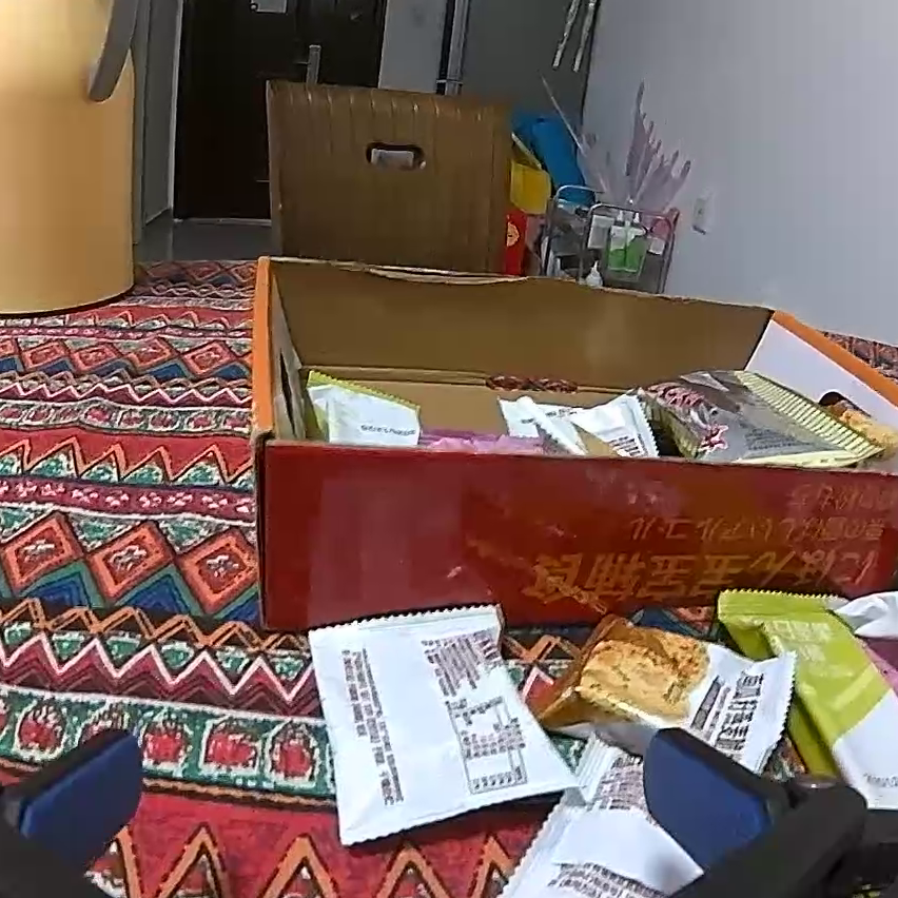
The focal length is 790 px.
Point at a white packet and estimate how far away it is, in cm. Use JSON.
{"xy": [437, 724], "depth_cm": 21.3}
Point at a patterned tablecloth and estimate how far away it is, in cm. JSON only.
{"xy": [8, 490], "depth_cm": 31.2}
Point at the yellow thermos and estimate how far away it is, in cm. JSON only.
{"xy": [42, 133], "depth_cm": 45.0}
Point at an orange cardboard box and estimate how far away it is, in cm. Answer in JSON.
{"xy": [619, 533], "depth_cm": 25.2}
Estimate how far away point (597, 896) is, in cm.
17.2
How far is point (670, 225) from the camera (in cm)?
196.3
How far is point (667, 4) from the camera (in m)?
1.87
